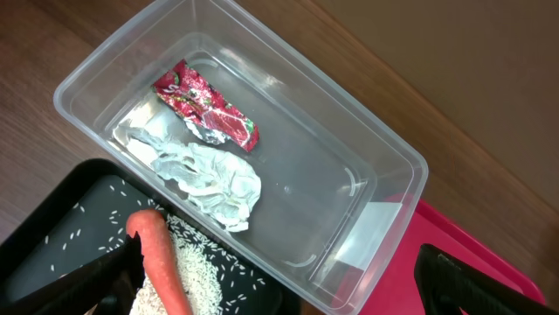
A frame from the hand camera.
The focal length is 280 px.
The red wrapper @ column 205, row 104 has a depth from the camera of 0.346 m.
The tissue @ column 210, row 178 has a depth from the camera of 0.310 m.
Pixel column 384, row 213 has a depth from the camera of 0.309 m.
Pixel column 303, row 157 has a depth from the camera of 0.375 m.
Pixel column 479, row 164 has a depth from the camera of 0.452 m.
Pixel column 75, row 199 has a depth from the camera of 0.297 m.
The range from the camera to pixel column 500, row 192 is 0.450 m.
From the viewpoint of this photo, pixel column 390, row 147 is 0.307 m away.
